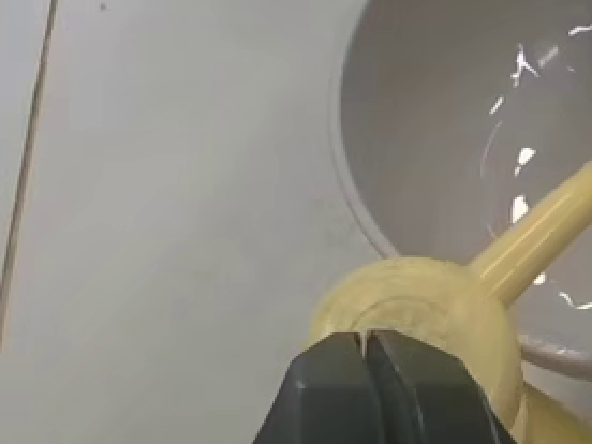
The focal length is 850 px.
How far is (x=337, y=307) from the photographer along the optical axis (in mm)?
117

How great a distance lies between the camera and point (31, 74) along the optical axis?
1.529ft

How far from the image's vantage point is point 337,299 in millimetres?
118

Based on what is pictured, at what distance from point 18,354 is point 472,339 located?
1.043 feet

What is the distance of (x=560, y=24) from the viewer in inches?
7.95

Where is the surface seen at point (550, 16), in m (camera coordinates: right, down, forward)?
(0.059, -0.048, 0.202)

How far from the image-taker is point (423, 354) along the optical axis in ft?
0.26

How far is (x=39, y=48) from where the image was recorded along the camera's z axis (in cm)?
47.5

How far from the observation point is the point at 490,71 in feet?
0.66

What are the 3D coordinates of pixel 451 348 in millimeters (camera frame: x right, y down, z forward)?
(20, 16, 106)

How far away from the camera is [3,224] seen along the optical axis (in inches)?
16.70

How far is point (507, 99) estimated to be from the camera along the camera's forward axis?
201 mm

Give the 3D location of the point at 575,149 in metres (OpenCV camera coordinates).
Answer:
(0.065, -0.017, 0.199)
